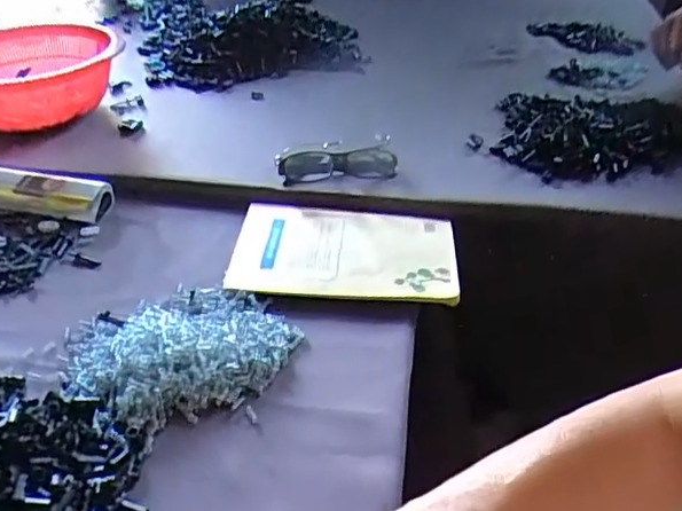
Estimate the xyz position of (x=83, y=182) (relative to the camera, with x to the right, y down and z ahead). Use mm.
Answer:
(-282, -80, 698)

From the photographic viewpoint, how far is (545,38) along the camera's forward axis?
1127 millimetres

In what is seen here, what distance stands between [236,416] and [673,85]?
0.773 meters

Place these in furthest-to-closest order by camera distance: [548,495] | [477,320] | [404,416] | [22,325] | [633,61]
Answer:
1. [633,61]
2. [477,320]
3. [22,325]
4. [404,416]
5. [548,495]

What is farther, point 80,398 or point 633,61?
point 633,61

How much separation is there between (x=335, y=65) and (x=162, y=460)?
723mm

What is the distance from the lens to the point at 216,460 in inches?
17.58

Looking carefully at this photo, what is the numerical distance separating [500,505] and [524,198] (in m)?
0.418

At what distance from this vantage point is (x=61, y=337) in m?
0.550

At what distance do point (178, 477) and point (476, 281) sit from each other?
0.349m

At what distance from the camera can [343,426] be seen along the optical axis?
0.473 meters

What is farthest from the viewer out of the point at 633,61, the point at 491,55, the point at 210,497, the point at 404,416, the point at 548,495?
the point at 491,55

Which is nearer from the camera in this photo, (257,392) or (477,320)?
(257,392)

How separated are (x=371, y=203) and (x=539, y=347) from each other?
23.0 centimetres

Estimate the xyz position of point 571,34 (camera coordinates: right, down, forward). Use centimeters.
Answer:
(39.3, -37.8, 113.1)

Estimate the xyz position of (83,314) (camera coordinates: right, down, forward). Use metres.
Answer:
(-0.233, 0.053, 0.575)

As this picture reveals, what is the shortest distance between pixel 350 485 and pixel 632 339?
38.5 cm

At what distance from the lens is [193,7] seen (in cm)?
122.2

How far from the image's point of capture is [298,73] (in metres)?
0.998

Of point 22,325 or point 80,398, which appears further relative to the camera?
point 22,325

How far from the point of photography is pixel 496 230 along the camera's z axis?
2.155ft

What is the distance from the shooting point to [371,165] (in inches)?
28.15

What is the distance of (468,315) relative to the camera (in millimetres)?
659
